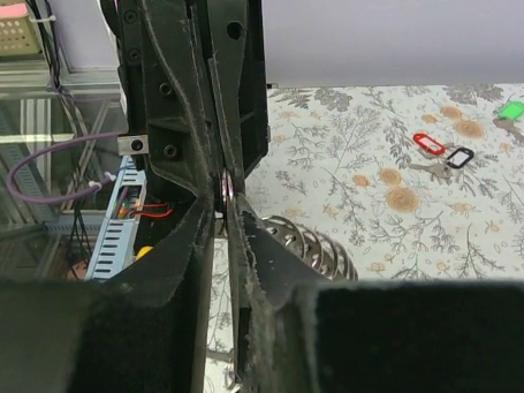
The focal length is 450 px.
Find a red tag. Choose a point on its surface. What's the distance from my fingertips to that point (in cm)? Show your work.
Where the fingertips would meet: at (221, 202), depth ~ 14.9 cm
Red tag: at (423, 140), depth ~ 62.4 cm
Ahead = object depth - fingertip depth = 62.4 - 14.9 = 47.5 cm
Right of the fingertips ~ 27.7 cm
Down from the fingertips ~ -2.7 cm
Distance = sqrt(ahead**2 + right**2 + down**2) = sqrt(47.5**2 + 27.7**2 + (-2.7)**2) = 55.1 cm
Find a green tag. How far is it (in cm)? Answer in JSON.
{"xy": [515, 108], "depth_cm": 65.9}
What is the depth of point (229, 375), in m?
0.410
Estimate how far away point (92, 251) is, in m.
0.529
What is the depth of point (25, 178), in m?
0.622
